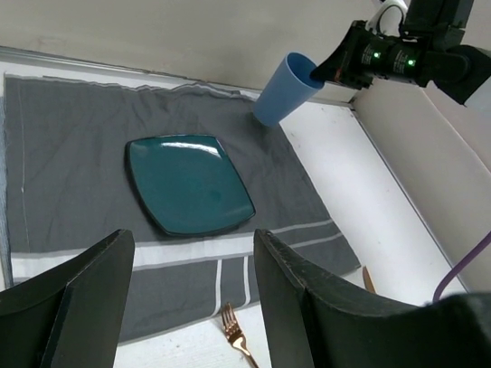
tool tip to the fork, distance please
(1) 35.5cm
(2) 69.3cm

1

